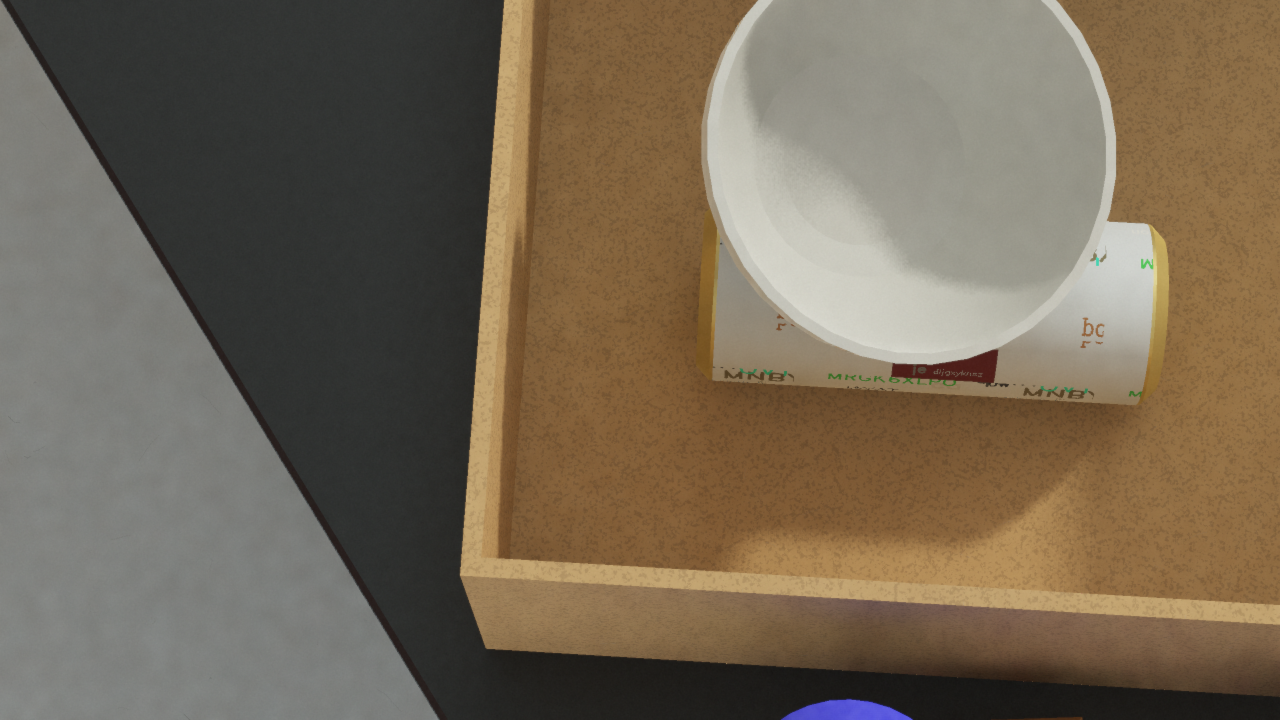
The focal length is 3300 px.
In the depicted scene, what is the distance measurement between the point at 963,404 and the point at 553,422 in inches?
4.83

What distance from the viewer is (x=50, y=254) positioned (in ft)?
6.31

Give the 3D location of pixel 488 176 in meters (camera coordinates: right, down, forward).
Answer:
(-0.046, -0.056, 1.011)

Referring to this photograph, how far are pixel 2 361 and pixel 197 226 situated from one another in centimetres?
93.0

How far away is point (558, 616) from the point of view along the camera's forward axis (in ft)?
2.99

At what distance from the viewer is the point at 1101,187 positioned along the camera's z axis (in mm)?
911

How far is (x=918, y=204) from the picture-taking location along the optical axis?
94.5 cm

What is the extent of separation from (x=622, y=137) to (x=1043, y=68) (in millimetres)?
145

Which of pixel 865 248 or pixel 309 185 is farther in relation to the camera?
pixel 309 185

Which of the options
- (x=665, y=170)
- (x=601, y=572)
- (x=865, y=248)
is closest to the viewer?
(x=601, y=572)

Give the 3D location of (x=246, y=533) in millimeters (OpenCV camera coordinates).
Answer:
(-224, 99, 1881)

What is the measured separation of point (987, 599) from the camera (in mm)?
856

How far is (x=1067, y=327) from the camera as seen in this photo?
942 mm

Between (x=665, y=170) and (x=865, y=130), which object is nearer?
(x=865, y=130)

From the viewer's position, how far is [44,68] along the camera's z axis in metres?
1.02

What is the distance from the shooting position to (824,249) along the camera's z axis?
36.87 inches

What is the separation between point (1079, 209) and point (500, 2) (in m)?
0.21
